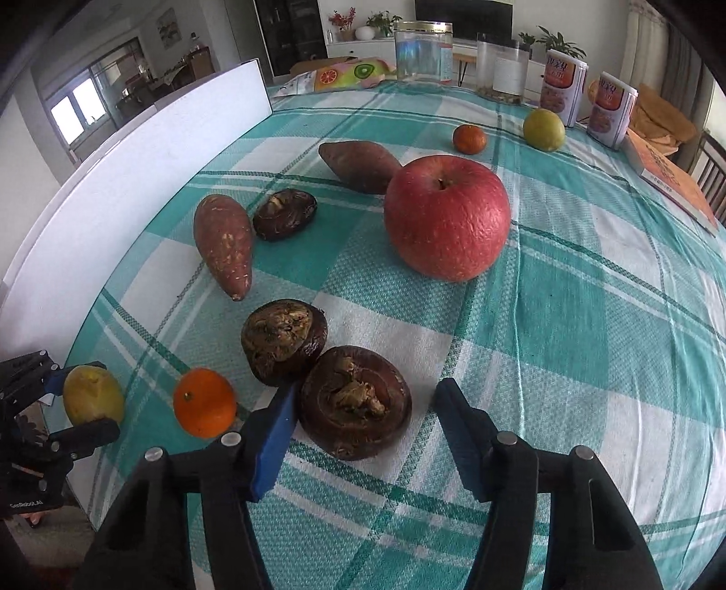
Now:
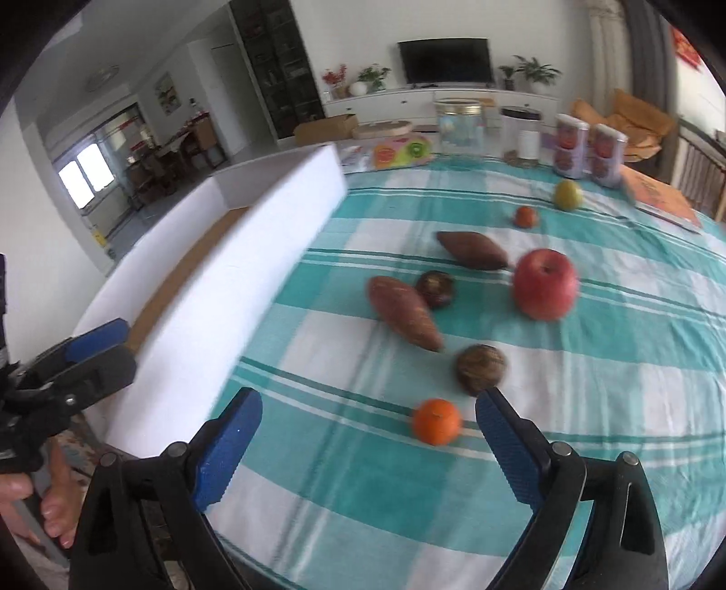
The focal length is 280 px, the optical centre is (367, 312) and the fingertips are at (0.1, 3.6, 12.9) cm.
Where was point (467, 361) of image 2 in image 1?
[252, 320]
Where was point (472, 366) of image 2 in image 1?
[253, 331]
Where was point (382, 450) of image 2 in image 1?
[159, 416]
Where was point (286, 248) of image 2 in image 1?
[175, 170]
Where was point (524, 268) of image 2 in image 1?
[402, 179]
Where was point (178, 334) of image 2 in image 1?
[40, 262]
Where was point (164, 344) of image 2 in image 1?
[25, 275]
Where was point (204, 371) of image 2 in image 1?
[66, 300]
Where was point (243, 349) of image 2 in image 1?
[106, 279]
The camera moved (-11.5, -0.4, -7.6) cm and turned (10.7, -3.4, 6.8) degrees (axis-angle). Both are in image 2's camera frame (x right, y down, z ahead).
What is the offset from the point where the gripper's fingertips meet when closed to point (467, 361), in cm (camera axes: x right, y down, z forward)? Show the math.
Match in image 1: (252, 320)
Lens distortion: small
Without the rotation = (252, 320) rotated by (-10.7, 3.4, -6.8) degrees = (273, 385)
Parallax in x = 273 − 467 = -194 px
Pixels from centre = 273 − 367 = -94 px
Depth = (focal length × move right − pixels from centre × move ahead) / parallax = (280 × (-11.5) − (-94) × (-7.6)) / (-194) = (-3220 − 714.4) / (-194) = -3934.4 / (-194) = 20.3 cm
Right of the camera ≈ 7.7 cm
Down from the camera ≈ 3.7 cm
From the fingertips = (right, down, depth) − fingertips = (7.7, 3.7, 20.3) − (0.1, 3.6, 12.9) = (7.6, 0.1, 7.4) cm
Is that point where the fingertips would close? no
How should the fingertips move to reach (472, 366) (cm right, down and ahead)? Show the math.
Match in image 1: (253, 331)
Lens distortion: small
Without the rotation = (253, 331) rotated by (-10.7, 3.4, -6.8) degrees = (275, 396)
Parallax in x = 275 − 472 = -197 px
Pixels from centre = 275 − 367 = -92 px
Depth = (focal length × move right − pixels from centre × move ahead) / parallax = (280 × (-11.5) − (-92) × (-7.6)) / (-197) = (-3220 − 699.2) / (-197) = -3919.2 / (-197) = 19.9 cm
Right of the camera ≈ 7.9 cm
Down from the camera ≈ 4.1 cm
From the fingertips = (right, down, depth) − fingertips = (7.9, 4.1, 19.9) − (0.1, 3.6, 12.9) = (7.8, 0.5, 7.0) cm
Is that point where the fingertips would close? no
